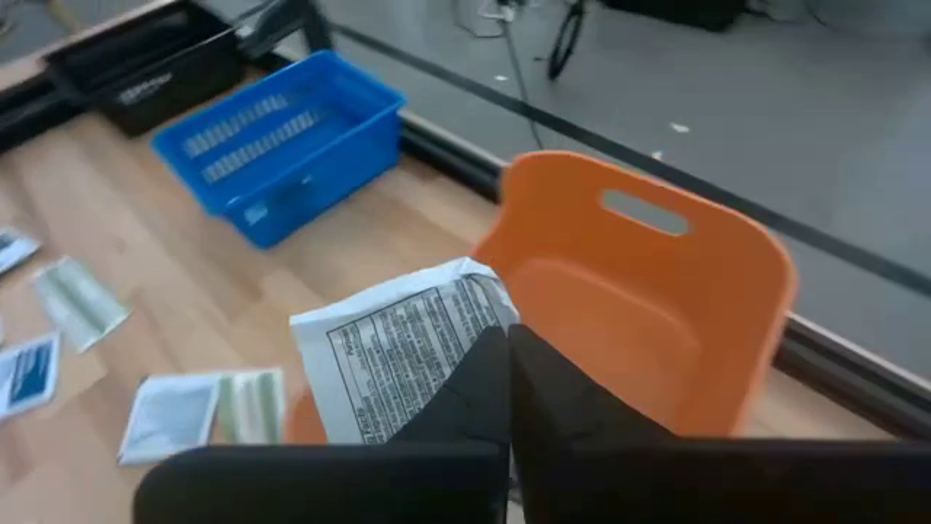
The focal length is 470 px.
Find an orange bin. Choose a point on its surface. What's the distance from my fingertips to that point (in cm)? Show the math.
Where the fingertips would meet: at (507, 344), depth ~ 10.9 cm
Orange bin: at (640, 306), depth ~ 27.5 cm
Ahead = object depth - fingertip depth = 27.5 - 10.9 = 16.6 cm
Right of the fingertips ~ 9.4 cm
Down from the fingertips ~ 0.6 cm
Straight-line distance = sqrt(ahead**2 + right**2 + down**2) = sqrt(16.6**2 + 9.4**2 + 0.6**2) = 19.1 cm
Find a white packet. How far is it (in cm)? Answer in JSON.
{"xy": [403, 350], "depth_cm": 11.2}
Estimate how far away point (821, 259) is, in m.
1.265
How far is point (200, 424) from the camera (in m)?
0.261
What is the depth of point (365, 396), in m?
0.111
